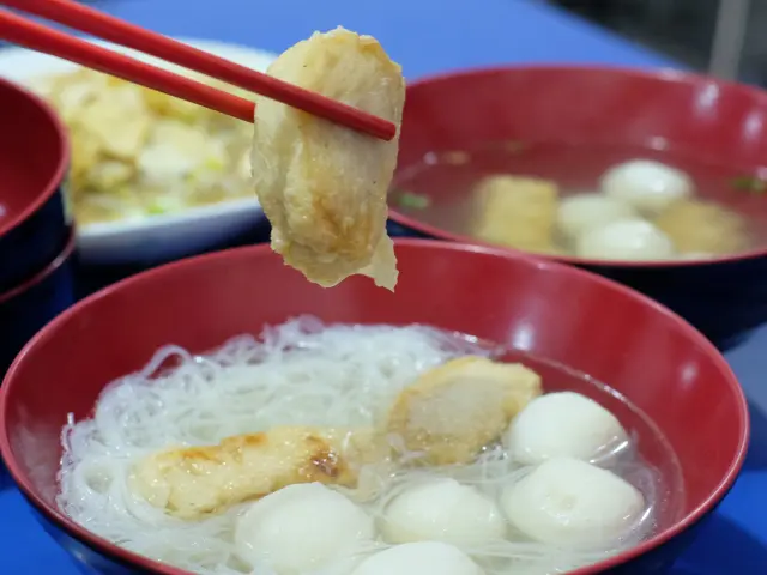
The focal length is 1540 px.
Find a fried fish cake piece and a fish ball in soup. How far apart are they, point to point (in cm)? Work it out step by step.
Fried fish cake piece: pixel (331, 162), depth ~ 34.7 cm
Fish ball in soup: pixel (573, 504), depth ~ 37.2 cm
Offset across the image ~ 9.9 cm
Depth offset = 37.2 - 34.7 = 2.5 cm
Total distance = sqrt(offset across the image**2 + depth offset**2) = sqrt(9.9**2 + 2.5**2) = 10.2 cm
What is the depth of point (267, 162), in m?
0.35
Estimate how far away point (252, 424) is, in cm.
42.3
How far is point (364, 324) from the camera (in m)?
0.46
